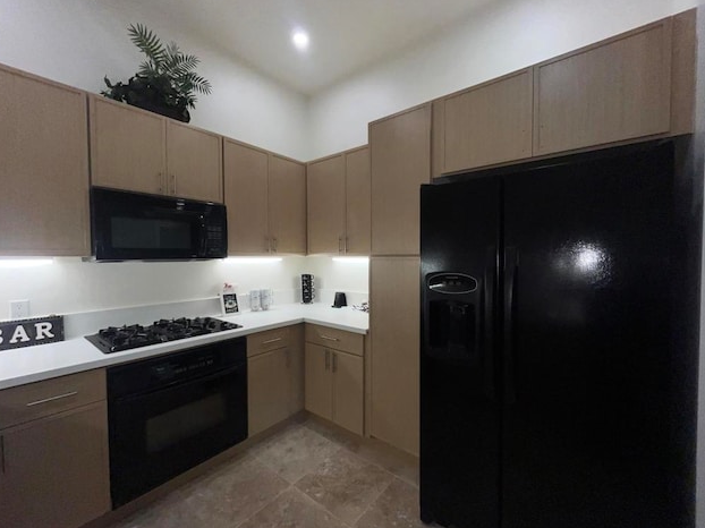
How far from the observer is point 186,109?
215 cm

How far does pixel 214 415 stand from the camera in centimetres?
196

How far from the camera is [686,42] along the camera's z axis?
115 centimetres

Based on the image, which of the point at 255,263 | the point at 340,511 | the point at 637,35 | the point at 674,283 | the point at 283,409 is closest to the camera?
the point at 674,283

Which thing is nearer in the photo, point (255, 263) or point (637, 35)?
point (637, 35)

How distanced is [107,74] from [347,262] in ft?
7.35

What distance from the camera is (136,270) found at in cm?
214

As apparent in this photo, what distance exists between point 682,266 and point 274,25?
9.25 ft

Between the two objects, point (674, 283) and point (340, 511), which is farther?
point (340, 511)

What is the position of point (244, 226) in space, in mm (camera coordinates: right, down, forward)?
(-869, -303, 2436)

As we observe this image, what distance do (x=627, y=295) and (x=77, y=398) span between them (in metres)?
2.35

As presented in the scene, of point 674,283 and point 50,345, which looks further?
point 50,345

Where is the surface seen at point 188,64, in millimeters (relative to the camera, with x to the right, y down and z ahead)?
(-1149, -1403, 2134)

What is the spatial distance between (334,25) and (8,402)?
115 inches

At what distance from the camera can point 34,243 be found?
150cm

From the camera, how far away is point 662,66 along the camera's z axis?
1.19m

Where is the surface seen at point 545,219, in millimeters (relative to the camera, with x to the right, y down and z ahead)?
(775, -179, 1224)

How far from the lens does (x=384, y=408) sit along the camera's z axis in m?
2.05

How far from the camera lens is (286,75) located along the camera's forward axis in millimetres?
2970

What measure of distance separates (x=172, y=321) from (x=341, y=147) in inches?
86.0

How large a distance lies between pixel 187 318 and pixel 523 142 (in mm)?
2457

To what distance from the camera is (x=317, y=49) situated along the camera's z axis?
8.52ft

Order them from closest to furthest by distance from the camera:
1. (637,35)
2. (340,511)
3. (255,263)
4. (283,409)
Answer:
(637,35)
(340,511)
(283,409)
(255,263)
